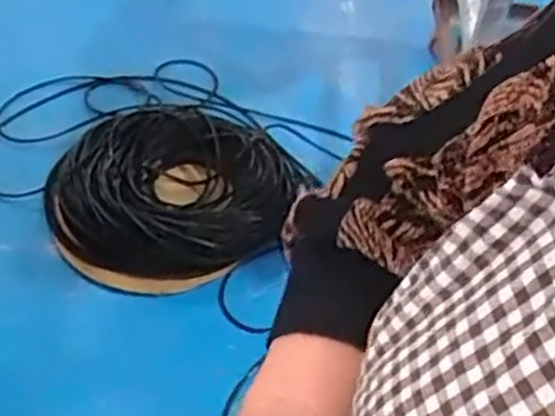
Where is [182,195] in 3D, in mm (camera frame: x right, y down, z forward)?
(-228, -29, 1780)

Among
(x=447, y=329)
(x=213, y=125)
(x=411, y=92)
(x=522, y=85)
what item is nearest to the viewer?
(x=447, y=329)

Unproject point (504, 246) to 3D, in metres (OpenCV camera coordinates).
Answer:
(0.078, 0.013, 0.262)

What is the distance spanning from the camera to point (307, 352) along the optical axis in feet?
1.12

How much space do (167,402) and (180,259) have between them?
0.32 m

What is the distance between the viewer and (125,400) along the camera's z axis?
1.39 m

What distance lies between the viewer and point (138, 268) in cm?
157.8

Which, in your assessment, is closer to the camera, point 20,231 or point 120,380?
point 120,380

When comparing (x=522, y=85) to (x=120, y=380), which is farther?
(x=120, y=380)

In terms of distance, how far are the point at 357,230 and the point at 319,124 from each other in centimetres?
160.7

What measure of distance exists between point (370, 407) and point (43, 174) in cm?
158.9

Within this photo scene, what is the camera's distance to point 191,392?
141.1cm

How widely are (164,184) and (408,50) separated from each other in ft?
2.89

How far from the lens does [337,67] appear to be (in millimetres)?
2145

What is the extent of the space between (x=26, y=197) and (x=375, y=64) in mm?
1039

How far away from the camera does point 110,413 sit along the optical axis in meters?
1.36

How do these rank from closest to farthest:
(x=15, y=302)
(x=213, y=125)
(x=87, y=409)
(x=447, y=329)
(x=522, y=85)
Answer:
(x=447, y=329) → (x=522, y=85) → (x=87, y=409) → (x=15, y=302) → (x=213, y=125)

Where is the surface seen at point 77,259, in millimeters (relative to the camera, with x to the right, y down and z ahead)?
(-422, 110, 1562)

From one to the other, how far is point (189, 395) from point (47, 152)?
744 mm

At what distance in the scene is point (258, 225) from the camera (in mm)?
1639

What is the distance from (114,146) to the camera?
5.709 ft

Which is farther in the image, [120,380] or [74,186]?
[74,186]

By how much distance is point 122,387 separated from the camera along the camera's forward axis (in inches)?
55.35
